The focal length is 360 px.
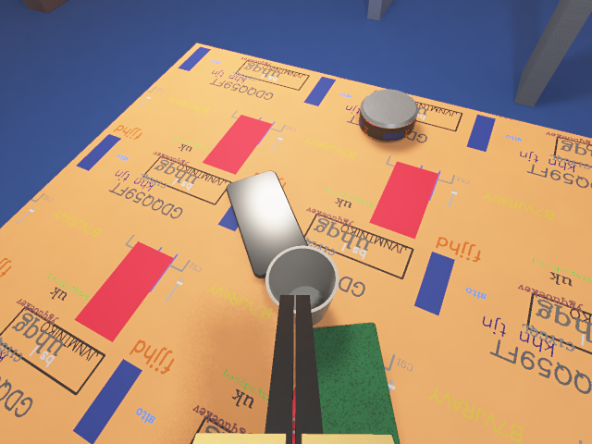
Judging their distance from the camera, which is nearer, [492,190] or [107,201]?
[492,190]

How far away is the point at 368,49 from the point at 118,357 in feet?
5.71

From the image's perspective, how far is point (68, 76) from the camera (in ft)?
5.77

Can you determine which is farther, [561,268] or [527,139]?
[527,139]

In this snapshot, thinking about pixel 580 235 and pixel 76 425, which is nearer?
pixel 76 425

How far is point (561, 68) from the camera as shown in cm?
154.8

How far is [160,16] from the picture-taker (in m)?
2.02

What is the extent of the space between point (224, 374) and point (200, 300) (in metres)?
0.09

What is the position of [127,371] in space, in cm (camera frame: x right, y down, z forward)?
(-18.1, 16.0, 38.1)

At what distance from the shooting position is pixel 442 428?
0.33 meters

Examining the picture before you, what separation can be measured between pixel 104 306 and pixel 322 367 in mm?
268

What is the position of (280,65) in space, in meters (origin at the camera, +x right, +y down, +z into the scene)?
(-0.028, -0.290, 0.658)

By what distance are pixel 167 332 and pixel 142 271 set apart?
9.0cm

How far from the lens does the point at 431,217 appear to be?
459 mm

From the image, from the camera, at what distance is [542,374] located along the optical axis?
35.3 cm

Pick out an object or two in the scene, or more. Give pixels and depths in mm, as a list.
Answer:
- sponge [353, 381]: 332 mm
- can [388, 115]: 517 mm
- phone [264, 219]: 465 mm
- cup [303, 278]: 404 mm

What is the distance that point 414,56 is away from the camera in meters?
1.66

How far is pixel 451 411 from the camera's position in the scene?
34.1 centimetres
